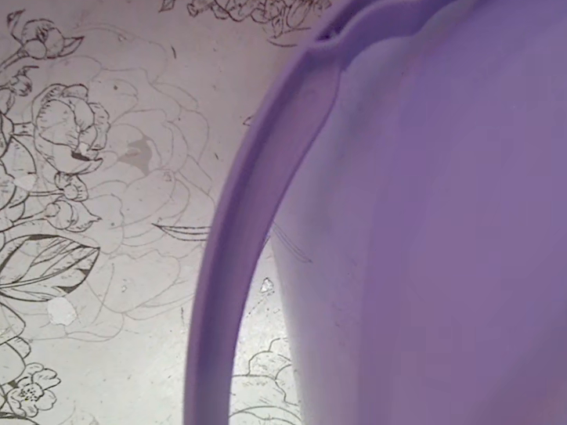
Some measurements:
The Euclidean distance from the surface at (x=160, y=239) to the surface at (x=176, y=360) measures 55 mm.
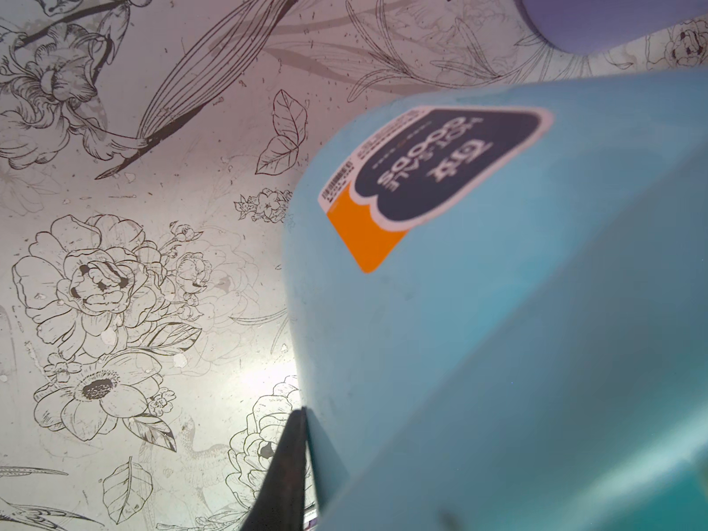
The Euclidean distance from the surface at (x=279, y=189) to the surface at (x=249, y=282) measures 78 mm.
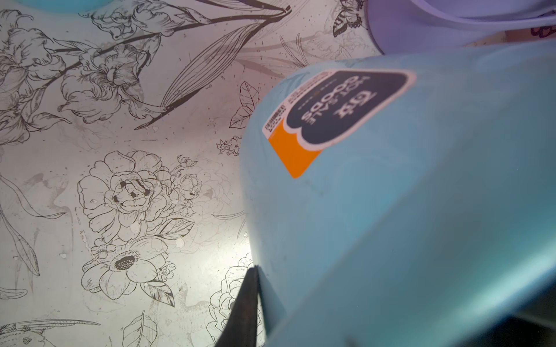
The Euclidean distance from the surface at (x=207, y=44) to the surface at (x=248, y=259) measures 285 mm.
